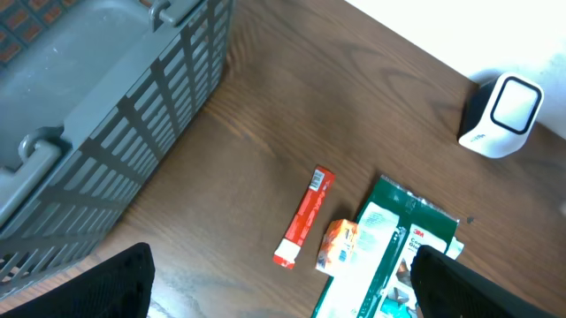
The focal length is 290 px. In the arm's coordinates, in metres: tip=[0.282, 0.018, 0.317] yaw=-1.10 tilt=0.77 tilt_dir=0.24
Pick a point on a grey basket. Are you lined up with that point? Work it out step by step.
Grey basket: pixel (125, 126)
Going straight down, the gripper lands at: (233, 247)
Offset right in the image ~ -0.100 m
Offset up in the image ~ 0.092 m
Image right, in the arm's axes = (cos(yaw), sin(yaw)) = (cos(-1.10), sin(-1.10)) = (0.454, -0.891)
Image up, in the arm's axes = (-sin(yaw), cos(yaw)) = (0.891, 0.454)
Move = offset right * image right + offset up * image up = -0.100 * (0.454, -0.891) + 0.092 * (0.891, 0.454) = (0.037, 0.131) m
New position = tip + move = (0.282, 0.018) + (0.037, 0.131) = (0.319, 0.149) m
Distance to move = sqrt(0.037**2 + 0.131**2) = 0.136 m
Lined up (within 0.02 m)? 0.136 >= 0.02, so no
